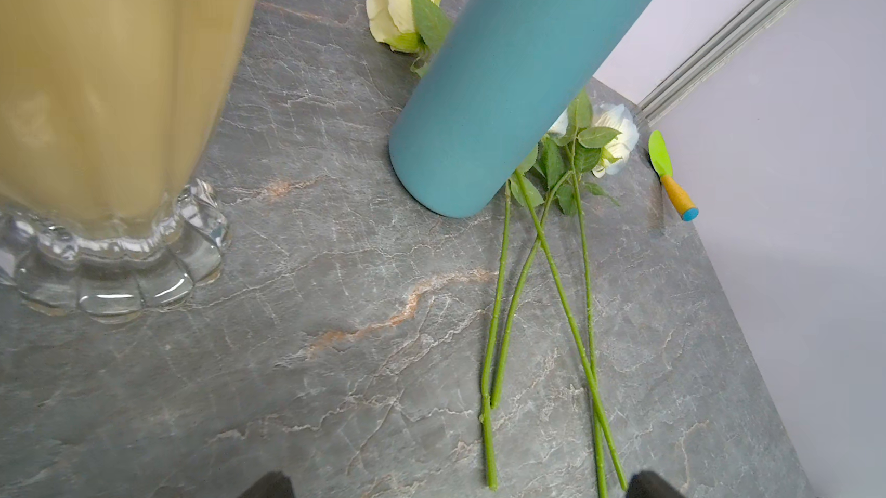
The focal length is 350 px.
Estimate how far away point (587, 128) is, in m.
0.404
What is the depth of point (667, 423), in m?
0.366
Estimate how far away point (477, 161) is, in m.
0.252
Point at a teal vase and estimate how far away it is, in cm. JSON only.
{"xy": [531, 39], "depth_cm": 19.1}
